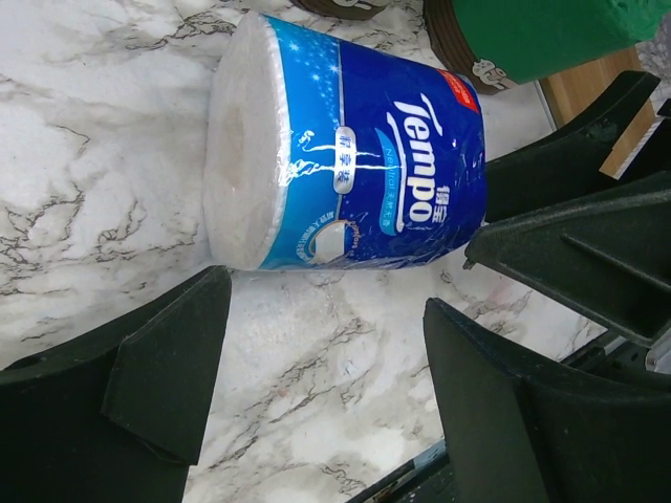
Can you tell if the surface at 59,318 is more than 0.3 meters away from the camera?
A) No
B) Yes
A) No
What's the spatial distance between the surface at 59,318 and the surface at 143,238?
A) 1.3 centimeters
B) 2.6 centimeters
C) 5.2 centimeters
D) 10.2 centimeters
C) 5.2 centimeters
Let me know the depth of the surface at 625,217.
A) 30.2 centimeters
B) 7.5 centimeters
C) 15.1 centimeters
C) 15.1 centimeters
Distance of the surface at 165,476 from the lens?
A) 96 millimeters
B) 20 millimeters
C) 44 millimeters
A) 96 millimeters
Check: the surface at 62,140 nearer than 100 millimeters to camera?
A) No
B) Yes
A) No
